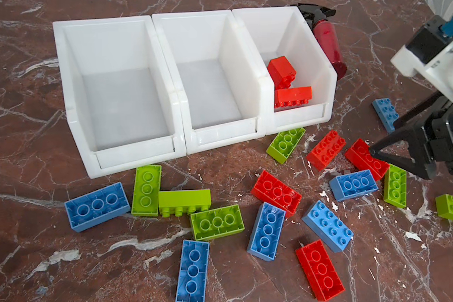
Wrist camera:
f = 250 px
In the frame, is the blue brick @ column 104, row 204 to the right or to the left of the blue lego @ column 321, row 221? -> left
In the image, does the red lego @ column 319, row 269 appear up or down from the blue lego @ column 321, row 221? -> down
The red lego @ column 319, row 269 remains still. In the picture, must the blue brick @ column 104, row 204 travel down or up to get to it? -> down
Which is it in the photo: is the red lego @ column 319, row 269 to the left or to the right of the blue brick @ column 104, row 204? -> right
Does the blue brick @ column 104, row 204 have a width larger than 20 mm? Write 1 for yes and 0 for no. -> 1
